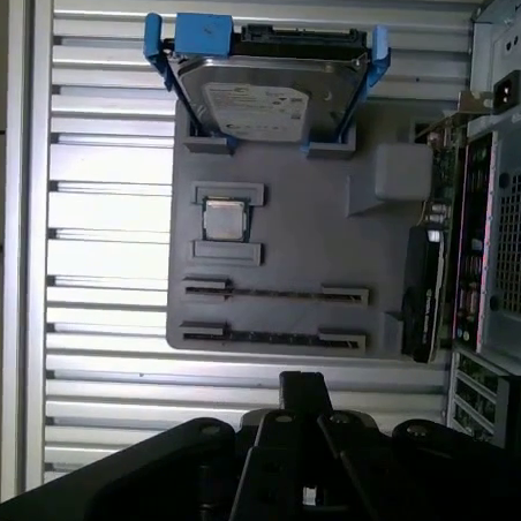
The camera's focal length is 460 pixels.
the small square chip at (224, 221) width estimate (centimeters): 3.6
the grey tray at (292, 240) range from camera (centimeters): 36.8
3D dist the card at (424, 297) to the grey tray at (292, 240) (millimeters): 116
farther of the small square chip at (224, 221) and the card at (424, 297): small square chip
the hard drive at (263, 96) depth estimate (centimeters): 25.9
